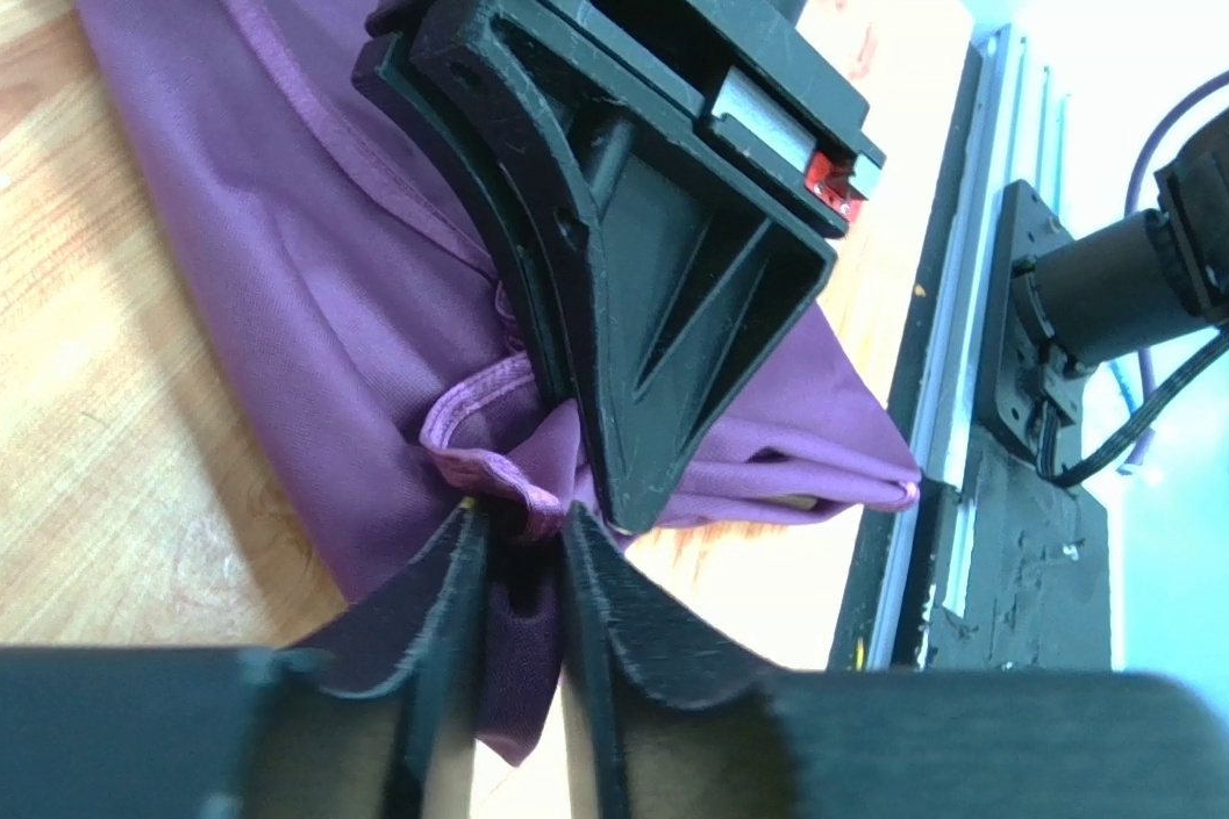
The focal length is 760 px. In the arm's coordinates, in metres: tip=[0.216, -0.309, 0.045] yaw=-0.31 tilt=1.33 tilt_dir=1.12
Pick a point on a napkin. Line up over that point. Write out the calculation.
Napkin: pixel (297, 296)
Spot straight below the gripper: (523, 521)
Error right in the picture ~ -0.046 m
Error up in the picture ~ 0.046 m
Picture right, in the arm's axes = (cos(yaw), sin(yaw)) = (cos(-0.31), sin(-0.31)) = (0.952, -0.305)
Picture up, in the arm's axes = (-sin(yaw), cos(yaw)) = (0.305, 0.952)
Move = error right * picture right + error up * picture up = -0.046 * (0.952, -0.305) + 0.046 * (0.305, 0.952) = (-0.030, 0.058) m
Goal = tip + move = (0.216, -0.309) + (-0.030, 0.058) = (0.186, -0.251) m
Length of the move = sqrt((-0.030)**2 + 0.058**2) = 0.065 m
Lined up already (within 0.02 m)? 0.065 >= 0.02, so no
